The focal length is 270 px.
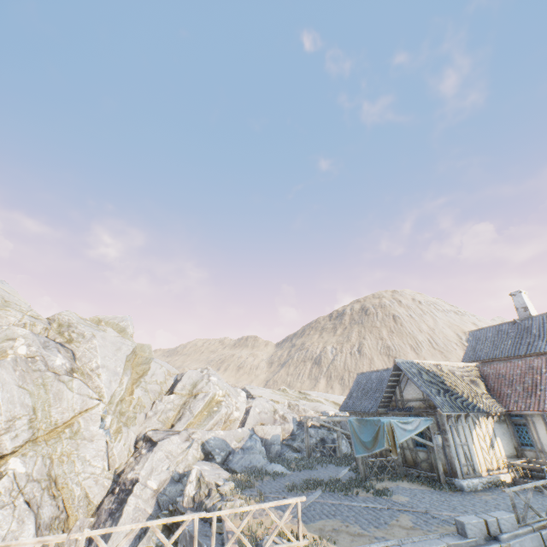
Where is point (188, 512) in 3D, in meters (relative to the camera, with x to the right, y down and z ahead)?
(-4.10, 11.52, 13.19)

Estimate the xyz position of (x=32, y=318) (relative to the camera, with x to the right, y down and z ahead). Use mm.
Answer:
(-19284, 3584, 21844)

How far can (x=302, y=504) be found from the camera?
11734 mm

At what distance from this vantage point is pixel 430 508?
11195 millimetres

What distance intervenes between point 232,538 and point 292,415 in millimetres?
22756

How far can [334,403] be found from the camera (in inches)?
1502

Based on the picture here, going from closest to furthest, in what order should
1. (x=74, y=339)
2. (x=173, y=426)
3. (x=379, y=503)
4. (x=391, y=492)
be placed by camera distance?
1. (x=379, y=503)
2. (x=391, y=492)
3. (x=173, y=426)
4. (x=74, y=339)

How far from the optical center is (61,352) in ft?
67.2

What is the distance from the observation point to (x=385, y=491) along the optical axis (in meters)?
13.0

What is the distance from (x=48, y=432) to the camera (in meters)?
16.7

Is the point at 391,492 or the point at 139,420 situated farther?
the point at 139,420

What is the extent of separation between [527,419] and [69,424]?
90.7 ft

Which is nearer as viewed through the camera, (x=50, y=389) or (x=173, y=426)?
(x=50, y=389)

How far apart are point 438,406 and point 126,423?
69.2 feet

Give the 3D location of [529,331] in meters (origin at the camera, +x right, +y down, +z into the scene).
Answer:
(19.99, 4.51, 21.36)

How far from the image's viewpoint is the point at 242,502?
11602 millimetres

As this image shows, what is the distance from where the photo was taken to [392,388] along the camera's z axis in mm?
18312

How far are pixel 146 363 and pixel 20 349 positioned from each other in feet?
34.0

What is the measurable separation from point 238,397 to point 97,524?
1309 centimetres

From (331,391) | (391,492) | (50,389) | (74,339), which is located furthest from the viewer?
(331,391)

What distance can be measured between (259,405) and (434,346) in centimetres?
7110

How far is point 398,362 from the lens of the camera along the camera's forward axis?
17.7m

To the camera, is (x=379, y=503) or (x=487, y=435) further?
(x=487, y=435)
